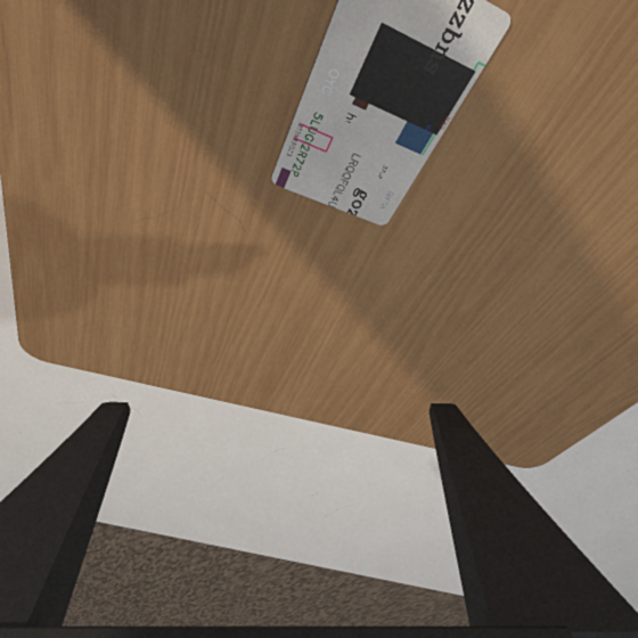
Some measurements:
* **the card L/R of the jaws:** right
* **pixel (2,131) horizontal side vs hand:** left
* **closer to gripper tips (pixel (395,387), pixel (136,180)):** pixel (136,180)
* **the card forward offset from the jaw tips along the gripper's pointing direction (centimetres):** 9
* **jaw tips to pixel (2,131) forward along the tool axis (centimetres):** 10
